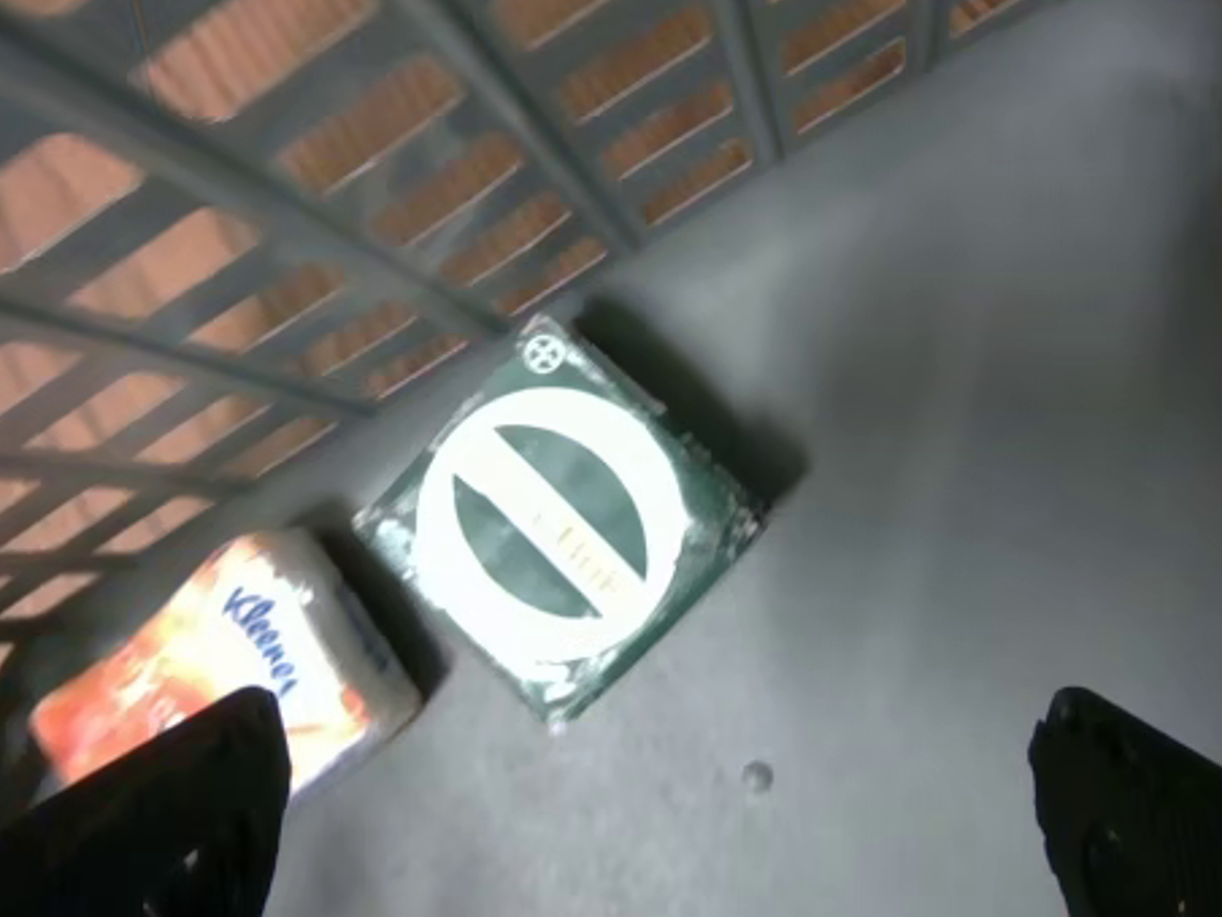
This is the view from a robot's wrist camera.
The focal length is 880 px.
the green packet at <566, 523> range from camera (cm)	18
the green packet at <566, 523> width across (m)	0.06
